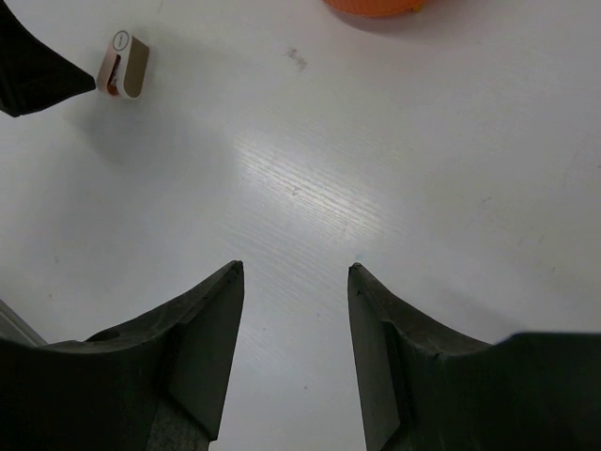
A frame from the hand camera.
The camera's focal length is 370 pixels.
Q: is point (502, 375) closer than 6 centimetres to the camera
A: Yes.
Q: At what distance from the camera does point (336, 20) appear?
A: 32.5 centimetres.
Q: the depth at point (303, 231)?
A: 32.0 centimetres.
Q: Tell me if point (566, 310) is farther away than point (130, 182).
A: No.
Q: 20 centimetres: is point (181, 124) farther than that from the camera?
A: Yes.
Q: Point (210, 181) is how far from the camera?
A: 35.2 centimetres.
